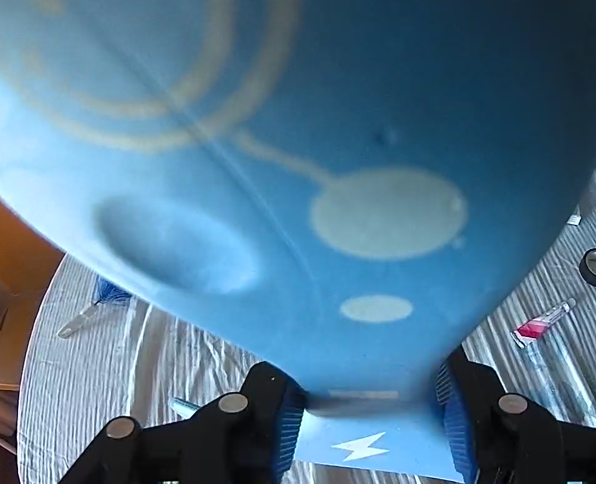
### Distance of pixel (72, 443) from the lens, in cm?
39.1cm

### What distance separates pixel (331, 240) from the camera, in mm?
52mm

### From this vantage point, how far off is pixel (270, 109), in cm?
4.1cm

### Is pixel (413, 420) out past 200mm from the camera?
nope

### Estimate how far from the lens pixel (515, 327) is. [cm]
38.8cm

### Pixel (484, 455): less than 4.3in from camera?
yep

